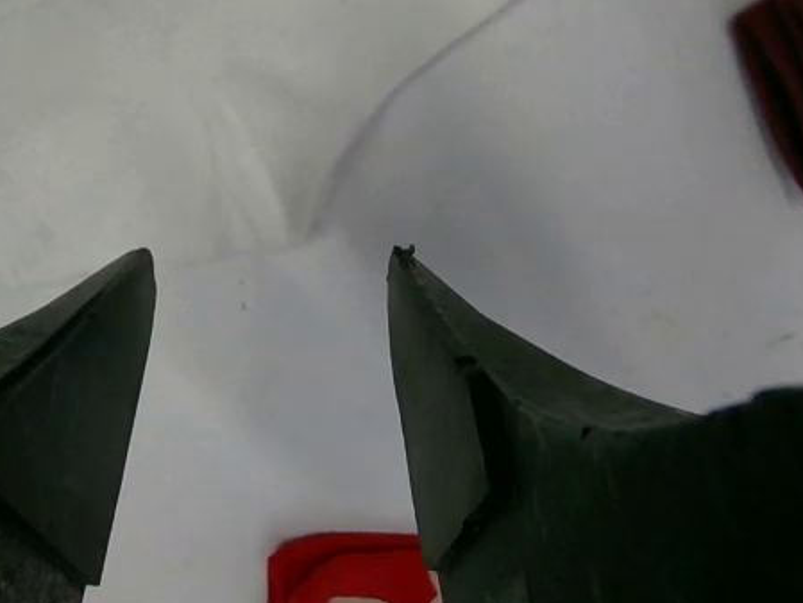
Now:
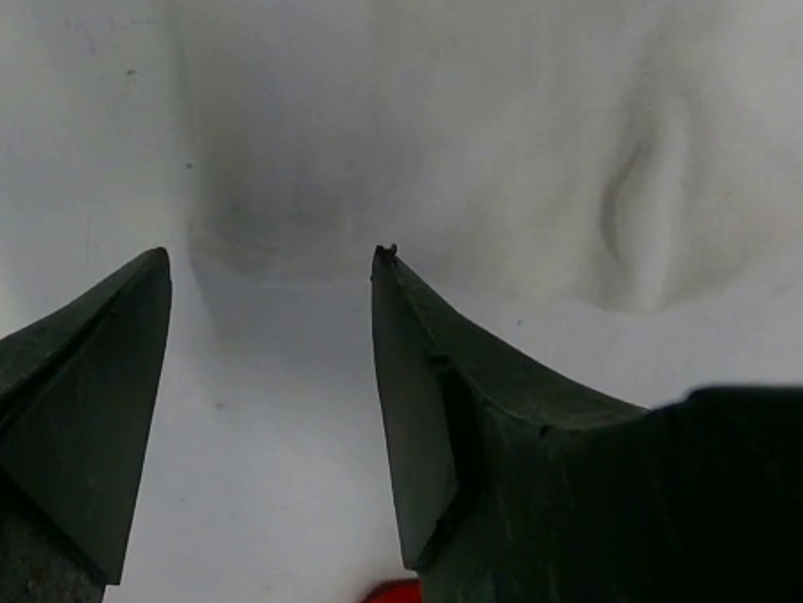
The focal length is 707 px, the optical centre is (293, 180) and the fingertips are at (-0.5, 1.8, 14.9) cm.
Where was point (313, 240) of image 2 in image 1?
[47, 253]
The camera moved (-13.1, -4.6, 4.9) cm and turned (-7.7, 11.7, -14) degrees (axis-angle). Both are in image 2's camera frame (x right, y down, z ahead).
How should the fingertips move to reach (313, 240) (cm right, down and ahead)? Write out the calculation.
In image 1: (47, 253)
Lens distortion: small
Corrected for the turn = (47, 253) rotated by (7.7, -11.7, 14) degrees = (-129, 74)
Parallax in x = -129 - 313 = -442 px
Pixels from centre = -129 - 293 = -422 px
Depth = (focal length * move right - pixels from centre * move ahead) / parallax = (707 * (-13.1) - (-422) * 4.9) / (-442) = (-9261.7 - (-2067.8)) / (-442) = -7193.9 / (-442) = 16.3 cm
Right of the camera = (x - centre x) * depth / focal length = (313 - 293) * 16.3 / 707 = 0.5 cm
Down from the camera = (y - centre y) * depth / focal length = (240 - 180) * 16.3 / 707 = 1.4 cm
Offset = (right, down, depth) - fingertips = (0.5, 1.4, 16.3) - (-0.5, 1.8, 14.9) = (1.0, -0.4, 1.4) cm
Would closing now pinch that exact spot? maybe
